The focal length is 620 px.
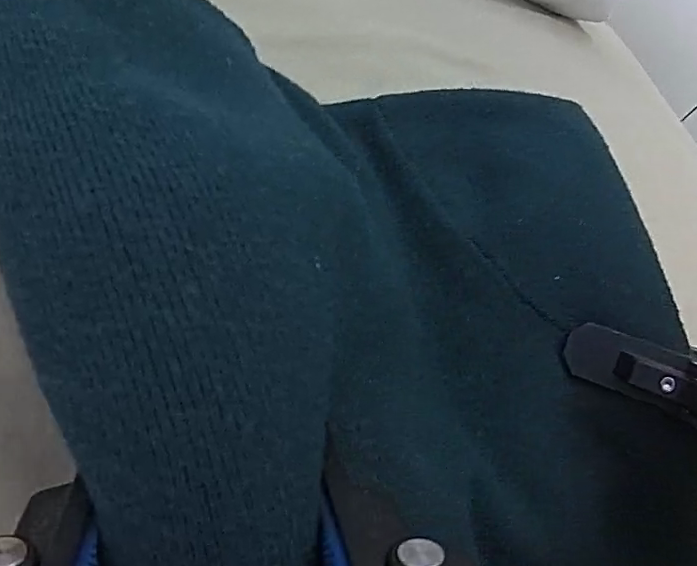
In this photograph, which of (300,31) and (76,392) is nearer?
(76,392)

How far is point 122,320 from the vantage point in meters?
0.081

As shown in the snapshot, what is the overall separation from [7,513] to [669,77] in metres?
1.825

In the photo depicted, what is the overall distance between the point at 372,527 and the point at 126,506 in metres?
0.036

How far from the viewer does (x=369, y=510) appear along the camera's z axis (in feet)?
0.294

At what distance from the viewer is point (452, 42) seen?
50.0 cm

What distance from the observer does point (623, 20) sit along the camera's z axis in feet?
5.098

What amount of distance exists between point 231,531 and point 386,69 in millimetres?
372

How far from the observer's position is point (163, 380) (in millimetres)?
81

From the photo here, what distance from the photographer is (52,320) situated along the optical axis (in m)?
0.080

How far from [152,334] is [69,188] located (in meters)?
0.024

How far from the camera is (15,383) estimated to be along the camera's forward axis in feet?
0.547

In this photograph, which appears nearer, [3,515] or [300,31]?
[3,515]

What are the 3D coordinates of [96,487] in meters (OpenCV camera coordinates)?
(-0.036, 0.030, 0.081)

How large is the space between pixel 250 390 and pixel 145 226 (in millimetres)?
28

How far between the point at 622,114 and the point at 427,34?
37.2 centimetres

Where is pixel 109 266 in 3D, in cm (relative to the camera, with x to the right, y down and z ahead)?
(-3.3, -0.2, 8.1)

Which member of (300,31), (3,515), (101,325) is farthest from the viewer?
(300,31)

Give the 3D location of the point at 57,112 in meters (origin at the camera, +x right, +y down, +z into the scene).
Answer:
(-0.043, -0.026, 0.083)

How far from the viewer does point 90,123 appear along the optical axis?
8.4 centimetres

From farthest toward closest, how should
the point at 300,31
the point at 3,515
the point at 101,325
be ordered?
the point at 300,31 → the point at 3,515 → the point at 101,325

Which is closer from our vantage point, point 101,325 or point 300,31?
point 101,325

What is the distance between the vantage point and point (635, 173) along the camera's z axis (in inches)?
24.25
